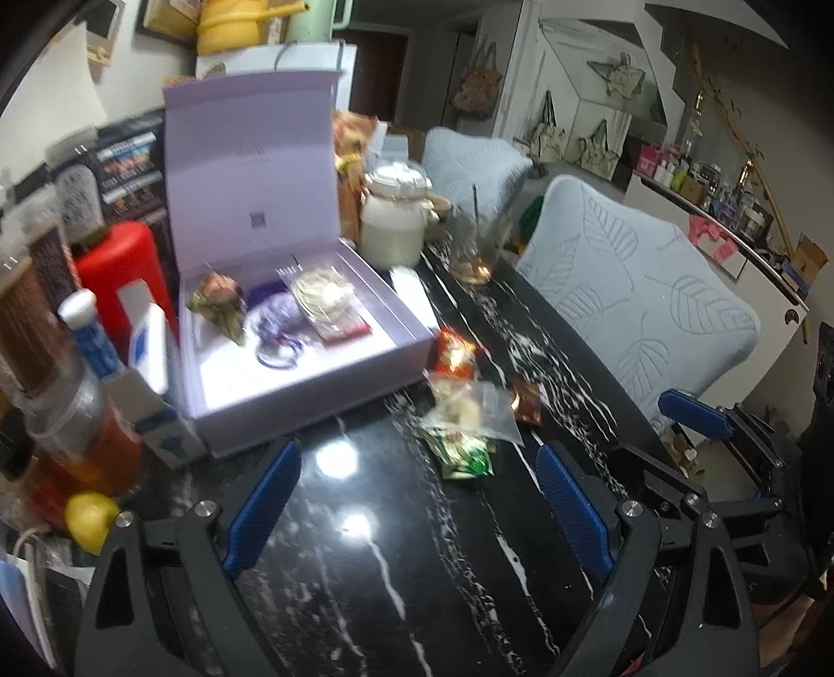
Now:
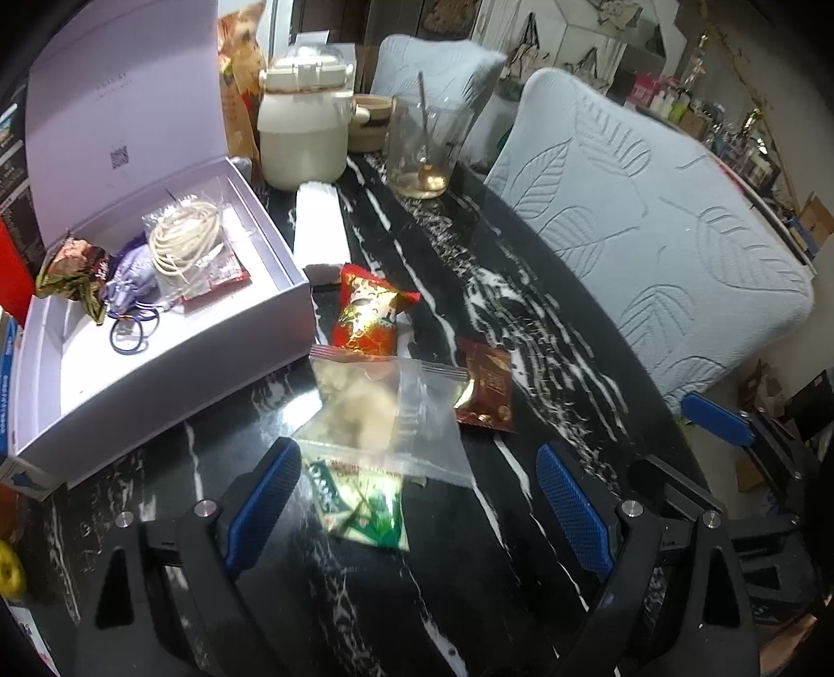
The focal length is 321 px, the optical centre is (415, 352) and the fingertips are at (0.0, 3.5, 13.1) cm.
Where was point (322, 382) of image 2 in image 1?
[436, 391]
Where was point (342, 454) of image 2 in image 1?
[450, 430]
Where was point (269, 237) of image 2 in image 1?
[390, 304]
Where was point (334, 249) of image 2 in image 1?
[428, 317]
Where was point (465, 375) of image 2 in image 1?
[513, 395]
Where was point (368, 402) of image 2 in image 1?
[463, 404]
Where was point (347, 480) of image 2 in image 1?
[454, 444]
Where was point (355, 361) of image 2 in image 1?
[456, 380]
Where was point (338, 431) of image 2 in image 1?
[446, 420]
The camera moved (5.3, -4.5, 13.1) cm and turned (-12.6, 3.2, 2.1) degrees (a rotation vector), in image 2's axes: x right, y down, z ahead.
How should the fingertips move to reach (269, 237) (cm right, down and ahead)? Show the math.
In image 1: (390, 304)
Lens distortion: too large to triangulate
Depth: about 19.1 cm
Right of the camera: about -9.9 cm
Down from the camera: about -7.8 cm
From the fingertips = (right, down, depth) - fingertips = (-9.9, -7.8, 19.1) - (0.0, 3.5, 13.1) = (-9.9, -11.3, 6.0) cm
Would the fingertips close on that exact spot? no
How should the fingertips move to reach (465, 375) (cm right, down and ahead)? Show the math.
In image 1: (513, 395)
Lens distortion: small
Without the rotation = (513, 395) rotated by (12.6, -3.2, -2.1) degrees = (494, 321)
Disparity in y = 321 - 375 = -54 px
Pixels from centre = 321 - 352 = -31 px
Depth = (focal length * move down - pixels from centre * move ahead) / disparity = (321 * (-4.5) - (-31) * 13.1) / (-54) = (-1444.5 - (-406.1)) / (-54) = -1038.4 / (-54) = 19.2 cm
Right of the camera = (x - centre x) * depth / focal length = (465 - 415) * 19.2 / 321 = 3.0 cm
Down from the camera = (y - centre y) * depth / focal length = (375 - 352) * 19.2 / 321 = 1.4 cm
From the fingertips = (right, down, depth) - fingertips = (3.0, 1.4, 19.2) - (0.0, 3.5, 13.1) = (3.0, -2.1, 6.1) cm
Would the fingertips close on that exact spot? no
